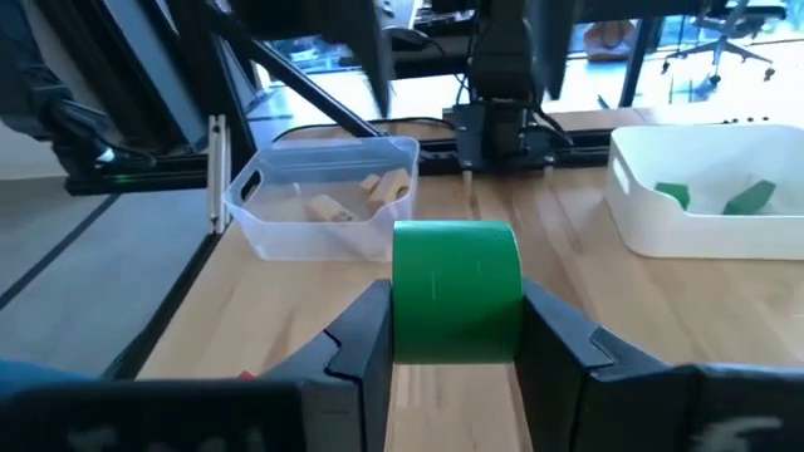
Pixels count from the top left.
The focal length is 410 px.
Input: Moving the small green block at 749,201 so it sits at the green round-sided block at 459,294: farther from the camera, or closer to the camera?
Output: closer
Input: left or right: which way does the small green block at 749,201 go to reach the green round-sided block at 459,294?
Output: left
Input: In terms of width, is the green round-sided block at 459,294 smaller than 6.7 cm? Answer yes or no.
Output: yes
